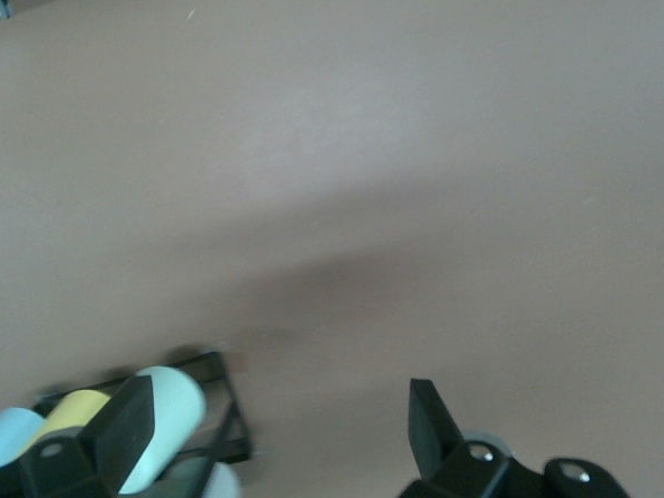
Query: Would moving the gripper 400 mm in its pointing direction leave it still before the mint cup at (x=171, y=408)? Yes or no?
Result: no
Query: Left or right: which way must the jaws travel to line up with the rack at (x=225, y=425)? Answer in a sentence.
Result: Relative to the end effector, the rack at (x=225, y=425) falls on the left.
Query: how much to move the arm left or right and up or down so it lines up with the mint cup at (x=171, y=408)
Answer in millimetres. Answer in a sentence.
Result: For a straight-on approach to the mint cup at (x=171, y=408), shift the end effector 111 mm to the left and 119 mm down.
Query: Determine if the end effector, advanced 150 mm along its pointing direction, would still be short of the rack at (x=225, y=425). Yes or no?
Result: yes
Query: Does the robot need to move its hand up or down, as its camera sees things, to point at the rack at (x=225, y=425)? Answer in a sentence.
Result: For the fingers to point right at the rack at (x=225, y=425), the wrist-cam view says move down.
